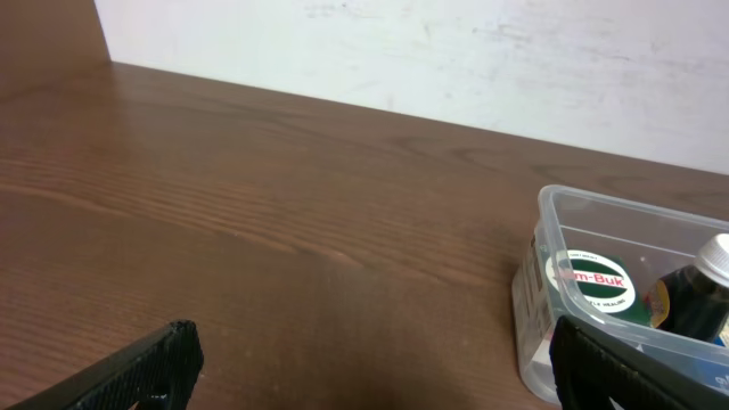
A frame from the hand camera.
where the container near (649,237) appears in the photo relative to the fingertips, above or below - above
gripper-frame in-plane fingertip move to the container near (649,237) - 22.5 centimetres to the right, 7.8 centimetres down
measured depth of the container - 29.1 centimetres
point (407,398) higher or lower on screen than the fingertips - lower
